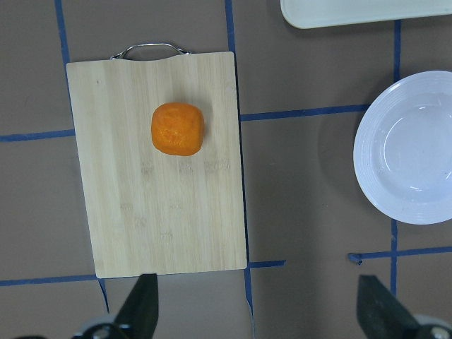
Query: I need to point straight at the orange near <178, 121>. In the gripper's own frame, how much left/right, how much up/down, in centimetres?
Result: left: 8 centimetres and up: 9 centimetres
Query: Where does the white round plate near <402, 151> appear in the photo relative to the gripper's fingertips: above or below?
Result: above
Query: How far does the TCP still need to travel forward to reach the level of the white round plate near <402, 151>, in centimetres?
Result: 35 centimetres
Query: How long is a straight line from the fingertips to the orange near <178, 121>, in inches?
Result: 12 inches
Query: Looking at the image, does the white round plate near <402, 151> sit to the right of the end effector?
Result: yes
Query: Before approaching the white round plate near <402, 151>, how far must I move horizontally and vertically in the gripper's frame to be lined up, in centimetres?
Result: right: 25 centimetres and up: 5 centimetres
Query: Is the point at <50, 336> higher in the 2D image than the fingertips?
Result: no
